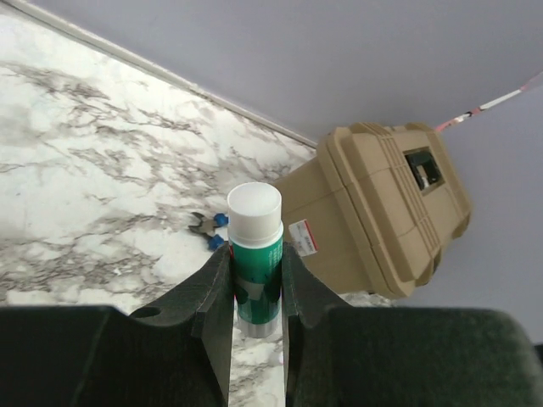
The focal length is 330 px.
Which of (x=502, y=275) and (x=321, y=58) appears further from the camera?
(x=502, y=275)

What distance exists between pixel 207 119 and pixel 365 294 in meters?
0.48

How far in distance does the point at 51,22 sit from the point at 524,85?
0.87 m

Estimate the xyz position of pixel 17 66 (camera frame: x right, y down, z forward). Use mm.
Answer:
(-294, -161, 376)

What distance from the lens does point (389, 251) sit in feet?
1.43

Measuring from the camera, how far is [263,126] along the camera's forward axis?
0.67 metres

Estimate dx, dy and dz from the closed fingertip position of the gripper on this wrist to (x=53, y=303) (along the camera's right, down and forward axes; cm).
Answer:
(-21.0, 7.5, 17.4)

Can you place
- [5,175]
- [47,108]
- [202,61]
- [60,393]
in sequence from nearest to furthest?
1. [60,393]
2. [5,175]
3. [47,108]
4. [202,61]

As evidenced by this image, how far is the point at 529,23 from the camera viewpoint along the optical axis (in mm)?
554

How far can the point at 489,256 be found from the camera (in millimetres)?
707

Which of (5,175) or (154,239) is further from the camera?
(154,239)

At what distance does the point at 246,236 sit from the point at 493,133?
823mm

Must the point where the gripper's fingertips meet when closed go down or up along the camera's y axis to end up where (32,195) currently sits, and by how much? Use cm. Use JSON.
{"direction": "up", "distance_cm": 3.1}

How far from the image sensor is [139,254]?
40.1 cm

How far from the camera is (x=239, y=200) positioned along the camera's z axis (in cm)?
10.7

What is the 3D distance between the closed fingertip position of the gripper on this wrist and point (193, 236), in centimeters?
33.2

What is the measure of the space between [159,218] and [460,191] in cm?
60.7

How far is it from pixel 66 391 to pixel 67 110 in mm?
458

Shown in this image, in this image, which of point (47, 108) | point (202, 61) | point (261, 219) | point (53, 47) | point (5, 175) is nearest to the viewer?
point (261, 219)

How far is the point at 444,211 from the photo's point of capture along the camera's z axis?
581 mm

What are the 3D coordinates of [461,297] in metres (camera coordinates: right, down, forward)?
(0.415, 0.199, 0.732)

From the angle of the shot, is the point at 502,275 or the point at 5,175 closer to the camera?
the point at 5,175

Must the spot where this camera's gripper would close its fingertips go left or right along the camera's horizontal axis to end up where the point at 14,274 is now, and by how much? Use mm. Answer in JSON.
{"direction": "left", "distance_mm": 238}

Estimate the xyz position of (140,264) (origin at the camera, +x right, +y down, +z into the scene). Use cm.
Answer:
(-16.1, 6.9, 39.7)

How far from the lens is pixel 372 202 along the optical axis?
441 mm

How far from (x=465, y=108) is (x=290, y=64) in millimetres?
455

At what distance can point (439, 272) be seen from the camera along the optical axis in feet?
2.54
